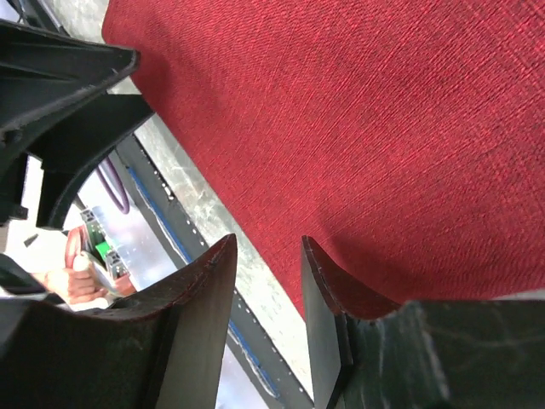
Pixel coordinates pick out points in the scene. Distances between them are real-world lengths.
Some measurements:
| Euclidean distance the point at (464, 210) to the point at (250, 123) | 0.110 metres |
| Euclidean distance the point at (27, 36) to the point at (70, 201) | 0.112 metres |
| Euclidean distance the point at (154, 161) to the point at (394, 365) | 0.323 metres |
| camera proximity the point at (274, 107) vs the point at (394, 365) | The point at (394, 365) |
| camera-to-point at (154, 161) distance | 0.326 metres |
